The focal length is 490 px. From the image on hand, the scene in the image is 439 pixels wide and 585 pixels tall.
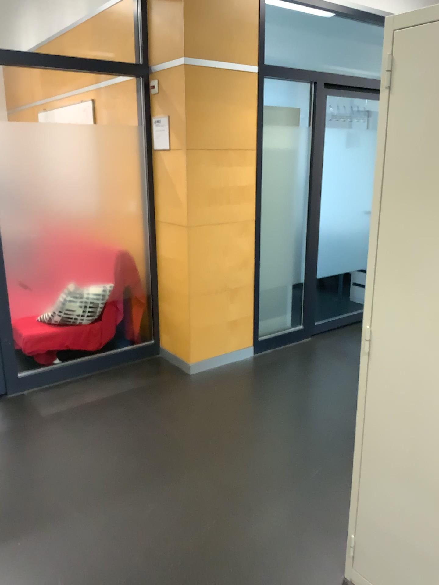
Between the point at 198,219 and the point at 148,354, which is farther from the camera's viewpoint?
the point at 148,354

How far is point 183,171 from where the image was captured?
10.7 feet

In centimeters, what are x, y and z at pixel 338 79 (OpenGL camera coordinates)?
(93, 160, -381)

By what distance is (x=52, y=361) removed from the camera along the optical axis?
3463mm

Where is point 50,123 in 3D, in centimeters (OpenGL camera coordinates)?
(-108, 104, -315)

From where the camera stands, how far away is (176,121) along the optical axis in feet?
10.6

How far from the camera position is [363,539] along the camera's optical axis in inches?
68.2

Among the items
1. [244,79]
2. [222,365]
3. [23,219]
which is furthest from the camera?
[222,365]

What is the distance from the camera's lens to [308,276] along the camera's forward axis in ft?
13.4

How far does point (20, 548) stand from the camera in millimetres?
1965

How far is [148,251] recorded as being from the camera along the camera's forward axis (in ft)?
12.2

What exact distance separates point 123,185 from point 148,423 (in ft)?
5.51

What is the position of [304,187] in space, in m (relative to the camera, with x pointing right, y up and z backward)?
(0.68, 0.79, -3.91)

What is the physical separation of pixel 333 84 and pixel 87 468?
3235 mm

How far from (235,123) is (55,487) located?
248 centimetres

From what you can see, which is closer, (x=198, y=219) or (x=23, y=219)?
(x=23, y=219)

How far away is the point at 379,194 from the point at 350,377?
2.29 metres

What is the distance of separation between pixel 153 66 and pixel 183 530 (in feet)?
9.01

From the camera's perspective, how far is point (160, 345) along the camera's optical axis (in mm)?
3887

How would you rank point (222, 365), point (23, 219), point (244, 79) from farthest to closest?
point (222, 365), point (244, 79), point (23, 219)

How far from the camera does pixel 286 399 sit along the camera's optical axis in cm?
315

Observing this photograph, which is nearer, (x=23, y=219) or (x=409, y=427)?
(x=409, y=427)

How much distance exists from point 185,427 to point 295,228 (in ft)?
6.34
